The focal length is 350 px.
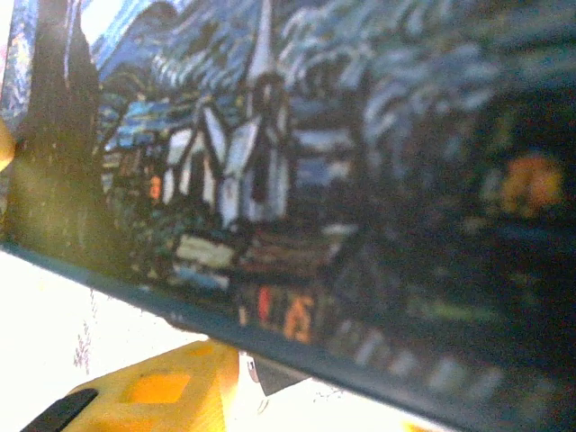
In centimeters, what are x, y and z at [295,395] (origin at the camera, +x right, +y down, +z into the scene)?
(0.2, 5.8, 11.3)

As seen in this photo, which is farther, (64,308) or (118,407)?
(64,308)

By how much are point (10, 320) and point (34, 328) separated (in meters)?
0.066

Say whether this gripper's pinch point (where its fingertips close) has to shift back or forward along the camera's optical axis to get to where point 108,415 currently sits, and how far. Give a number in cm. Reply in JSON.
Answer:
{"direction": "back", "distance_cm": 3.5}

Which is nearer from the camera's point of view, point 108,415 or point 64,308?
point 108,415

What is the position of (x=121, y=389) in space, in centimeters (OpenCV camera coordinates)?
(-3.1, 3.2, 6.4)

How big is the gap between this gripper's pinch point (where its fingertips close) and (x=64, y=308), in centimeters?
21.3

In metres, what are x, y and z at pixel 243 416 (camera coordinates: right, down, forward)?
(-0.017, 0.073, 0.126)

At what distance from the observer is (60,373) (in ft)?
0.752

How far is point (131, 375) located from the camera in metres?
0.069

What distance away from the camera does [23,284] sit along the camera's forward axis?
0.296m

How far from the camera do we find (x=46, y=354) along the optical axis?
0.814ft

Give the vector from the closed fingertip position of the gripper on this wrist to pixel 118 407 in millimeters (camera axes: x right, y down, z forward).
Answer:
(-31, -3, -34)

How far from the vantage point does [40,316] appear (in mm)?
264

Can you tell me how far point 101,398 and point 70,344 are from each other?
0.203 m

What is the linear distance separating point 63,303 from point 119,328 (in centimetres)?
8.1

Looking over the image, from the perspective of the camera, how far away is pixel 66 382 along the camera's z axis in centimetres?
22.3

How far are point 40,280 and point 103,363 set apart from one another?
0.400 feet

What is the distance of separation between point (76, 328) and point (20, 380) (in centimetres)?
11.3

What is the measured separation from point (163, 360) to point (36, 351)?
0.847 feet

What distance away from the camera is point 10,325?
0.307 metres

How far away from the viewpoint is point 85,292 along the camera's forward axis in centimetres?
21.8

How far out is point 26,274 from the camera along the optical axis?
0.294 meters
